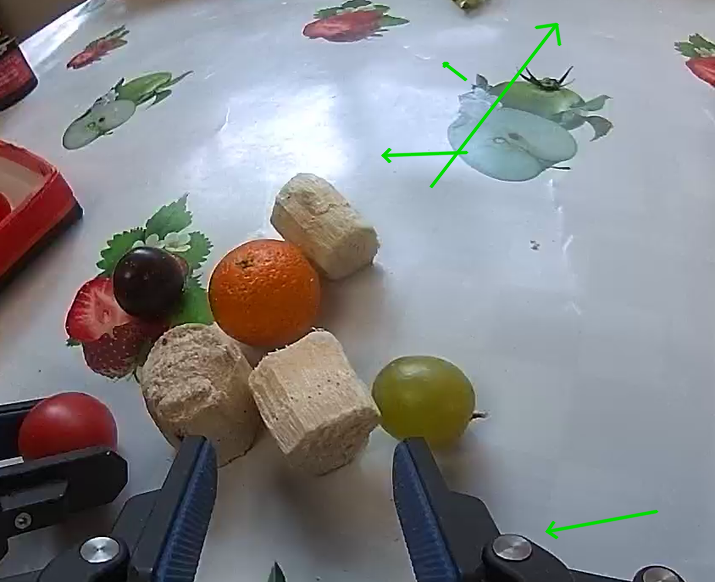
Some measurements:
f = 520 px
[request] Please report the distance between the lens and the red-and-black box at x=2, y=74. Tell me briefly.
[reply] I'd say 37.6 centimetres.
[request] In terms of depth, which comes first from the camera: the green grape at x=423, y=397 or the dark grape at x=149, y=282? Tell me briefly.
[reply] Closer: the green grape
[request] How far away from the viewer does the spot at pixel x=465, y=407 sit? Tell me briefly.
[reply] The depth is 13.6 centimetres.
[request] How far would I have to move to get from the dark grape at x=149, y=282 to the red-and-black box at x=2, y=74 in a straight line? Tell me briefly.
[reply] Just about 37.9 centimetres.
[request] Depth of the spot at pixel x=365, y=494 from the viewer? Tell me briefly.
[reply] About 13.9 centimetres.
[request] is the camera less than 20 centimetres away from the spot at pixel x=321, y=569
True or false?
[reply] True.
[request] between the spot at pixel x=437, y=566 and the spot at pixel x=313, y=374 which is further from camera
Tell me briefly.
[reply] It's the spot at pixel x=313, y=374.
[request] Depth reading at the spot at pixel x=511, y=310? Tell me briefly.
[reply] Estimated at 17.1 centimetres.
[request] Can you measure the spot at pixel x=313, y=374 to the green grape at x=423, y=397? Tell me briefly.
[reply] Estimated: 3.0 centimetres.
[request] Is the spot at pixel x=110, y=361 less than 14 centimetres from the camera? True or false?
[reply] False.
